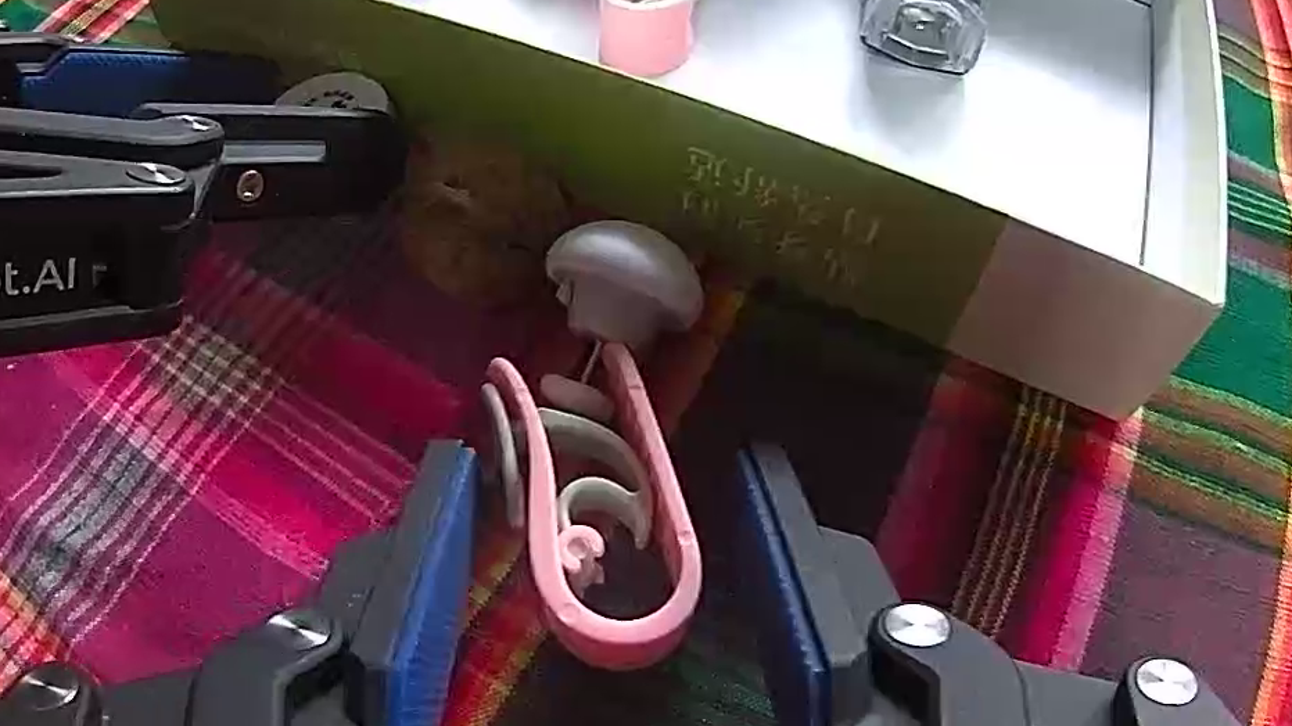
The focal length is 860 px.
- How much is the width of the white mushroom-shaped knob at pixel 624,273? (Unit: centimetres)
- My estimate is 2.0 centimetres.
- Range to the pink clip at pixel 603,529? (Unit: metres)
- I'd say 0.118 metres.
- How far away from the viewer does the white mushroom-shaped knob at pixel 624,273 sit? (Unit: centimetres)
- I'd estimate 12.7 centimetres.
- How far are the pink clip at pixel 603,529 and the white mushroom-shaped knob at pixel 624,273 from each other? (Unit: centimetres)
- Roughly 3.8 centimetres.
